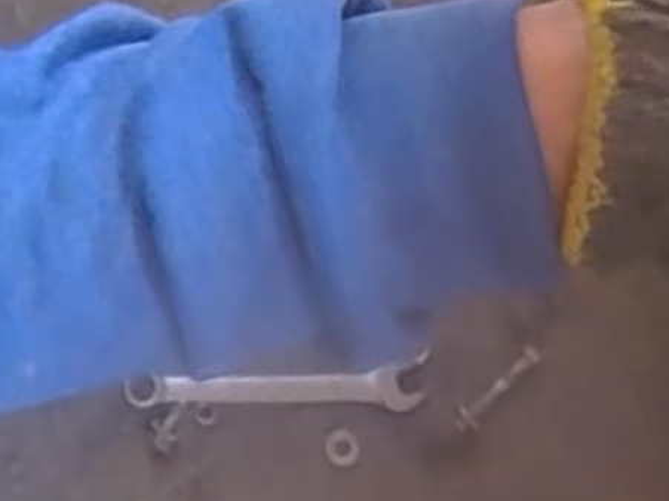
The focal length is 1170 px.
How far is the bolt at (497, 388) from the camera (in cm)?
56.8
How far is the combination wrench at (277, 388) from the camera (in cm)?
57.1
